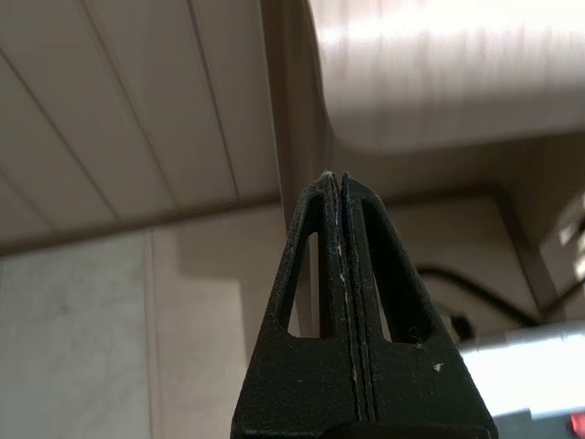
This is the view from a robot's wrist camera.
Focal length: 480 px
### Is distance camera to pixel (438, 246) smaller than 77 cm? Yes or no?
No.

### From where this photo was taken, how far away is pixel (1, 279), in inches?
42.1 in.

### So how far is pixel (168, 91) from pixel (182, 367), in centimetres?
54.0 cm.

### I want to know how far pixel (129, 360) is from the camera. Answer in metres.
0.974 m.

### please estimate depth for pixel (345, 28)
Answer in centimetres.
22.1 cm.

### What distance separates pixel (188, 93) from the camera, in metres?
0.745 m.

